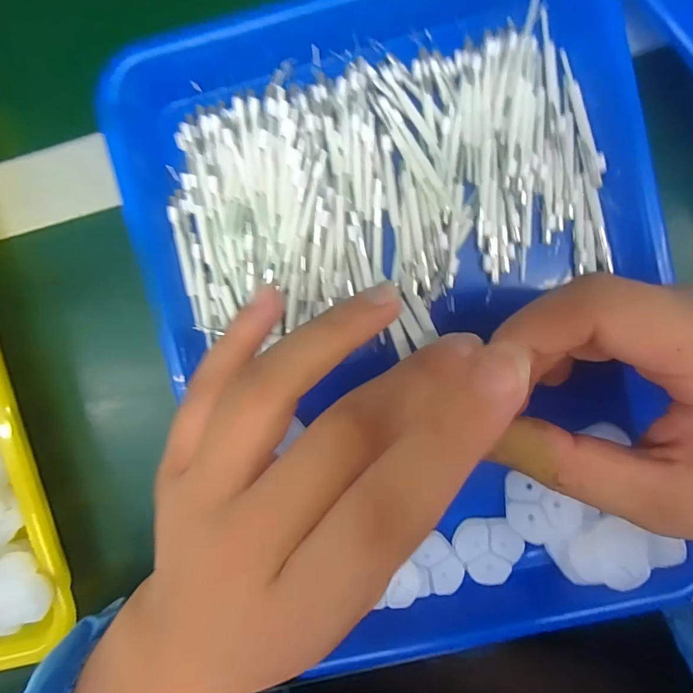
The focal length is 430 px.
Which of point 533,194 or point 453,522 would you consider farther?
point 453,522

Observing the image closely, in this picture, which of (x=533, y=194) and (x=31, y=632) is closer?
(x=533, y=194)

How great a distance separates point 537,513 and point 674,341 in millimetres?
140

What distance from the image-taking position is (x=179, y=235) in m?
0.224

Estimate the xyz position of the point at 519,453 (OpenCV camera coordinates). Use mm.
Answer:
(59, 35, 143)

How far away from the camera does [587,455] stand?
137 mm

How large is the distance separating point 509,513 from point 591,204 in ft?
0.550

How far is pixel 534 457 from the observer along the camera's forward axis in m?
0.141

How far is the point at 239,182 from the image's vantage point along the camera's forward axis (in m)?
0.213

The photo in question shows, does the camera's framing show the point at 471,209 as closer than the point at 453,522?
Yes

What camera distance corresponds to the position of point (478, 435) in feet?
0.329

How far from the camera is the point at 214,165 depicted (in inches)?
8.58

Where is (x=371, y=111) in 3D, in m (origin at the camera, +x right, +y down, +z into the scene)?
(0.013, -0.120, 0.210)

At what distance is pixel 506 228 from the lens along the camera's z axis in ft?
0.709

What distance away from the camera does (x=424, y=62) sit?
0.205m

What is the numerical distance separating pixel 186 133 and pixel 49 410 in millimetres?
181

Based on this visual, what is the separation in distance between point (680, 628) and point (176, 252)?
0.358 m

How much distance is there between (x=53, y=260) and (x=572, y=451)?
0.937 ft

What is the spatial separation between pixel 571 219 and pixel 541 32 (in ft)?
0.311

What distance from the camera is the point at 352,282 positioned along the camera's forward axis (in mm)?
224

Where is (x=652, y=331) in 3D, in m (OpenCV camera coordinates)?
(0.085, -0.005, 0.115)
